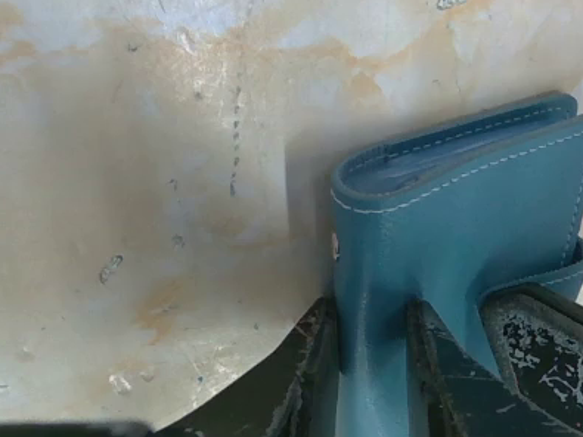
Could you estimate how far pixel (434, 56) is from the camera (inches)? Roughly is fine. approx. 5 inches
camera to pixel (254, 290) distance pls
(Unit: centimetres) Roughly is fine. approx. 14 centimetres
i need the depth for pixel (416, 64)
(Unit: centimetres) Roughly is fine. approx. 13 centimetres
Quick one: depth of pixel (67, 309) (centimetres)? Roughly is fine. approx. 12 centimetres
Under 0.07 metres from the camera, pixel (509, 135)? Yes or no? no
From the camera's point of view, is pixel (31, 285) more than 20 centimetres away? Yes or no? no
